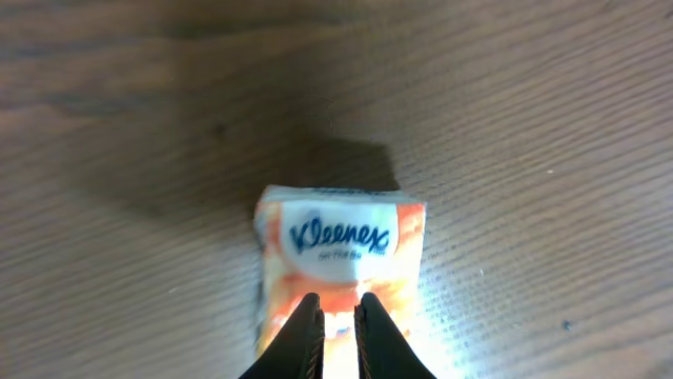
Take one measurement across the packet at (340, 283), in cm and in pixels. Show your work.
Actual size ≈ 4.9 cm
Opposite edges: (263, 280), (417, 287)
Size in pixels = √((417 - 263)² + (287 - 280)²) = 154 px
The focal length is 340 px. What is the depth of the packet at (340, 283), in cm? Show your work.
Distance from the camera = focal length × actual size / size in pixels = 340 × 4.9 / 154 = 10.8 cm
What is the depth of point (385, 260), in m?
0.10
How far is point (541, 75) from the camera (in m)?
0.13
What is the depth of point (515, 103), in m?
0.13
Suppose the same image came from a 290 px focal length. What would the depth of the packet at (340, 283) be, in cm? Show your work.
Distance from the camera = focal length × actual size / size in pixels = 290 × 4.9 / 154 = 9.2 cm
